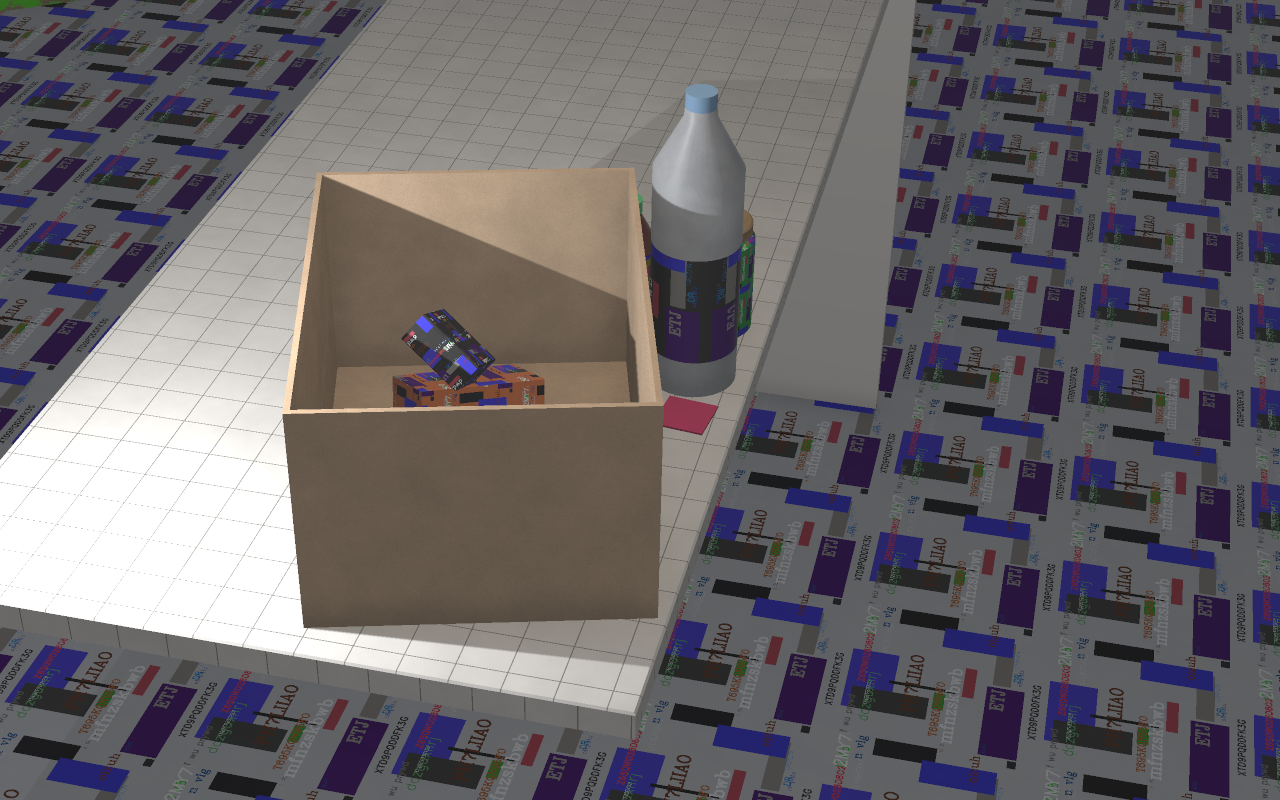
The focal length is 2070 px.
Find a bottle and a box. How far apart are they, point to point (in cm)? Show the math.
Bottle: at (697, 250), depth ≈ 195.2 cm
Box: at (448, 349), depth ≈ 180.4 cm
Offset across the image ≈ 24.1 cm
Depth offset = 195.2 − 180.4 = 14.8 cm
Straight-line distance = √(offset across the image² + depth offset²) = √(24.1² + 14.8²) = 28.3 cm
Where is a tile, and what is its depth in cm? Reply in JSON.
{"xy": [687, 415], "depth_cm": 201.7}
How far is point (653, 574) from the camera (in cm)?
174.2
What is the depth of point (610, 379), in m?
2.065
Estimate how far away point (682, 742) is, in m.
2.982
